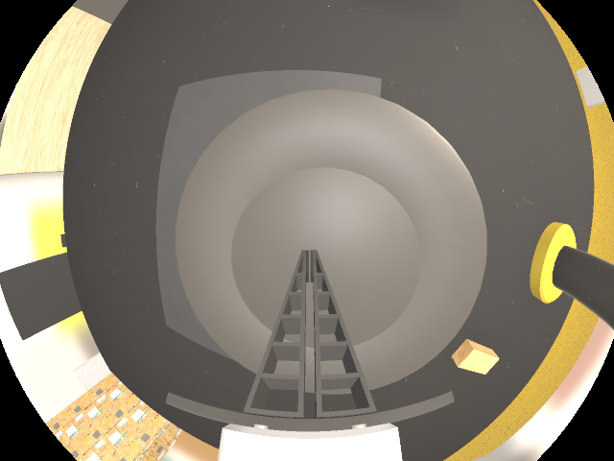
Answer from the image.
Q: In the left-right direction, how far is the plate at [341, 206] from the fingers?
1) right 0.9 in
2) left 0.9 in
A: 1)
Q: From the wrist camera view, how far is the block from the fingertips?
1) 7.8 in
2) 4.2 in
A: 1)
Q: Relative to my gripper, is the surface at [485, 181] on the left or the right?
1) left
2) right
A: 2)
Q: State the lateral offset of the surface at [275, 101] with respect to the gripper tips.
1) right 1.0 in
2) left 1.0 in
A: 2)
